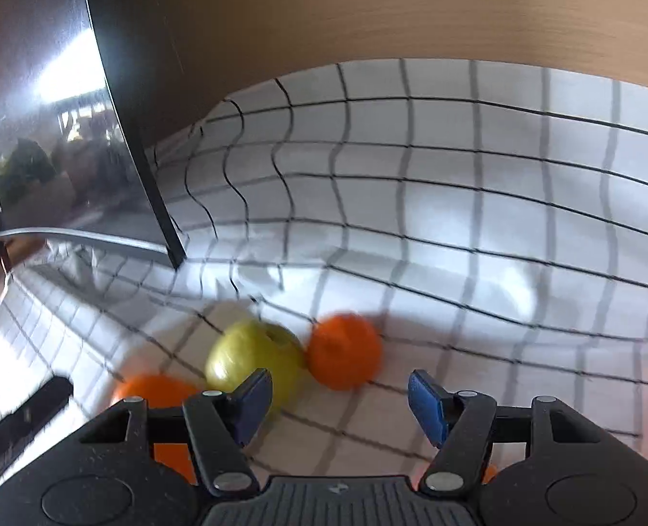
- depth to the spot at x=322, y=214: 26.7 cm.
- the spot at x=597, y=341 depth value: 18.4 cm.
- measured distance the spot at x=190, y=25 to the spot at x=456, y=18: 22.2 cm.
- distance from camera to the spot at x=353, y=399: 21.8 cm.
